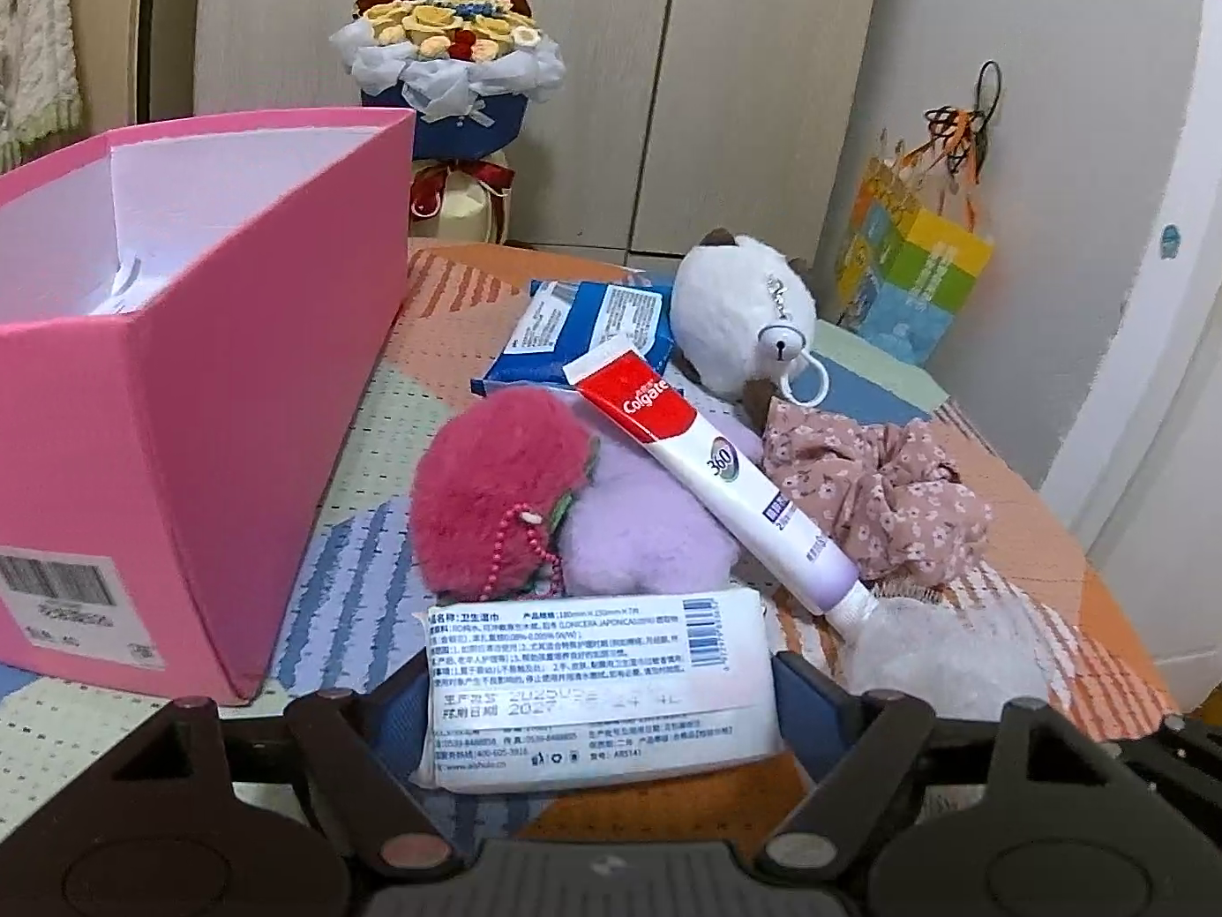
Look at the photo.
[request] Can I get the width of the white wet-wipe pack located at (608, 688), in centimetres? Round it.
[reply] That'd be about 4 cm.
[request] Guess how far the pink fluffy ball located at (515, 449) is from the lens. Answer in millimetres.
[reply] Approximately 187 mm.
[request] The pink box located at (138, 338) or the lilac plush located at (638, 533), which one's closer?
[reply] Going with the pink box.
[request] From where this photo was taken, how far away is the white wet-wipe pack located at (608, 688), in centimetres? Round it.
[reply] About 14 cm.
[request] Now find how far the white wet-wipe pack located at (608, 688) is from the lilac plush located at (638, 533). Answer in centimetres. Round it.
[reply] Somewhere around 7 cm.
